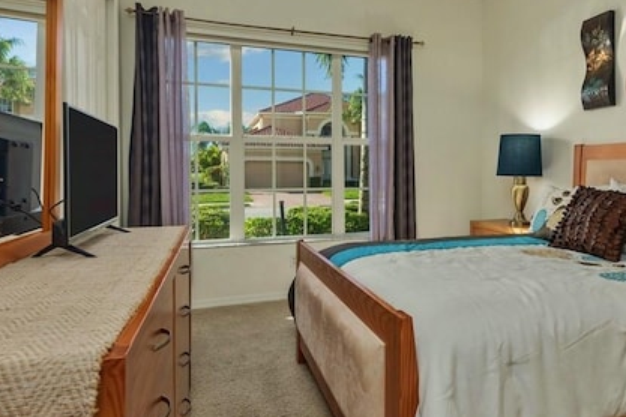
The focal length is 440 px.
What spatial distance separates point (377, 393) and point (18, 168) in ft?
4.49

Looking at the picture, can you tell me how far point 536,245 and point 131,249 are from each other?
2.08 meters

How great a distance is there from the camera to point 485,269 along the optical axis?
1793 mm

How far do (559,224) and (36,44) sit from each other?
8.62 feet

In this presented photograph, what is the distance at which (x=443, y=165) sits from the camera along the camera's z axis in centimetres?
433

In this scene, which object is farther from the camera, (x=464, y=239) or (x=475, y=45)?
(x=475, y=45)

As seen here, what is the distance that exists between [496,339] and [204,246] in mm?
3008

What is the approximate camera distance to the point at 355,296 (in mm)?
1651

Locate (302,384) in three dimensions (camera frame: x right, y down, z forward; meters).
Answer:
(-0.04, 0.93, 2.42)

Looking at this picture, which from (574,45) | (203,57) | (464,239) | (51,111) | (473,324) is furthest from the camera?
(203,57)

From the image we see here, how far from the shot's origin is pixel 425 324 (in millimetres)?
1289

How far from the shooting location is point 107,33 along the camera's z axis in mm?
3301

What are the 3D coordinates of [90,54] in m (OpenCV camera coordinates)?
(-1.28, -0.91, 2.74)

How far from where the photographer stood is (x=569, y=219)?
2302 millimetres

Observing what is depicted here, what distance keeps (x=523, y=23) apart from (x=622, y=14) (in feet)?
3.55

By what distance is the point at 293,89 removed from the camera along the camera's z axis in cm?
406

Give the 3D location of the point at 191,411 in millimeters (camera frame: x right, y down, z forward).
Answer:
(-544, 938, 2205)

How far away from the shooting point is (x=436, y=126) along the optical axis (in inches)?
168

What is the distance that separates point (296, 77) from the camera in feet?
13.3

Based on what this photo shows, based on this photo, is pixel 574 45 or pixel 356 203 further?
pixel 356 203

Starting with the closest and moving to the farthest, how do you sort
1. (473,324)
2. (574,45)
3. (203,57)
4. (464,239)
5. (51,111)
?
(473,324)
(51,111)
(464,239)
(574,45)
(203,57)

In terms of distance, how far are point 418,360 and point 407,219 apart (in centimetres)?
293

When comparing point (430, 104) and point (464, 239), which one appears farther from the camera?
point (430, 104)
